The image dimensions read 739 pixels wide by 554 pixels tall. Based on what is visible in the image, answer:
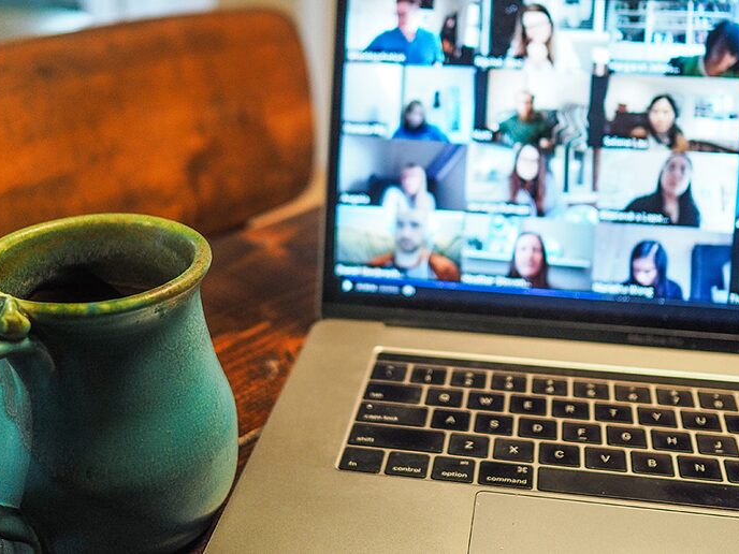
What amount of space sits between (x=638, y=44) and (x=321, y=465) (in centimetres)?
33

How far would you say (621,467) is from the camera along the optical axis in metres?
0.47

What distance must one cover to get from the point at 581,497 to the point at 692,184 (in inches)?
9.1

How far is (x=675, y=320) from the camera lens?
1.90 feet

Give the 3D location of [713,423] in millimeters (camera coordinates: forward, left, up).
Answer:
(504, -195, -83)

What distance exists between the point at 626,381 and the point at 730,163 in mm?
154

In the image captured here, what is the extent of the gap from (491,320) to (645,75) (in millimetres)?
185

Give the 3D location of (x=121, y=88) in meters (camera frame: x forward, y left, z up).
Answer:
(1.00, 0.28, 0.21)

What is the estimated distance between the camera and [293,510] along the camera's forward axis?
1.46 ft

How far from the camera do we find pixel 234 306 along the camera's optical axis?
27.2 inches

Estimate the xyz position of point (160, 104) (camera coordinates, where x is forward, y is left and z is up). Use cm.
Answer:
(104, 24, 20)

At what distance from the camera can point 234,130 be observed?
1102 mm

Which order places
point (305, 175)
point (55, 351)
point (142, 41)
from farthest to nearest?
point (305, 175) > point (142, 41) > point (55, 351)

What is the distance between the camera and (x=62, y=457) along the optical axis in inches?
14.6

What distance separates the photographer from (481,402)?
20.6 inches

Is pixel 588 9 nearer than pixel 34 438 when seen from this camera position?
No

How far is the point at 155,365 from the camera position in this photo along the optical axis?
1.24ft

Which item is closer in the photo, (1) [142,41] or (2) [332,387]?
(2) [332,387]

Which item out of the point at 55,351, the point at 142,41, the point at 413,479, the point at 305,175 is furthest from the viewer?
the point at 305,175

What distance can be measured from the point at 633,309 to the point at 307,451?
24cm

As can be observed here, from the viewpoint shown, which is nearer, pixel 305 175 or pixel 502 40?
pixel 502 40

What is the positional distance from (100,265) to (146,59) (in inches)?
25.8

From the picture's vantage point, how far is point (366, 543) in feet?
1.39
